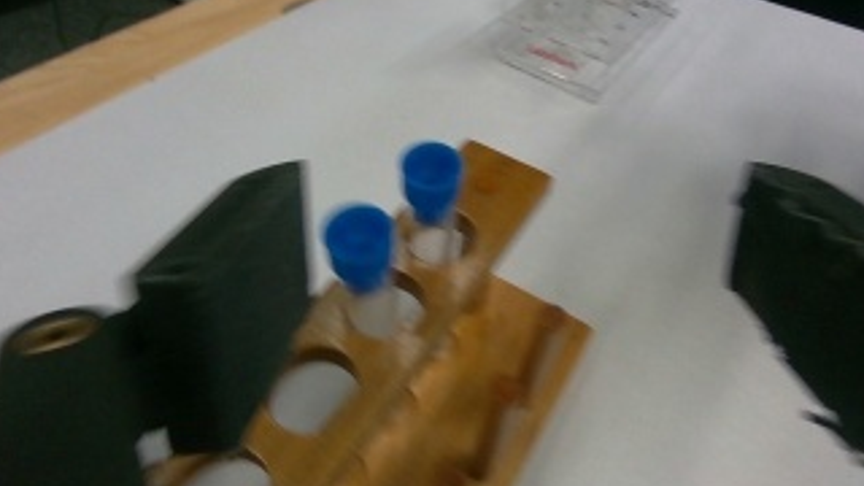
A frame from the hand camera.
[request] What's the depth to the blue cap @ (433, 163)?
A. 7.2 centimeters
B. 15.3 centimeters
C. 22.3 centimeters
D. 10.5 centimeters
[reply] B
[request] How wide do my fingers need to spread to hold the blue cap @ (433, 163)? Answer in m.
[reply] 0.014 meters
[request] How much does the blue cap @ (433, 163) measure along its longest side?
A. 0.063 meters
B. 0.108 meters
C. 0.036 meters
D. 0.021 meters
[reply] D
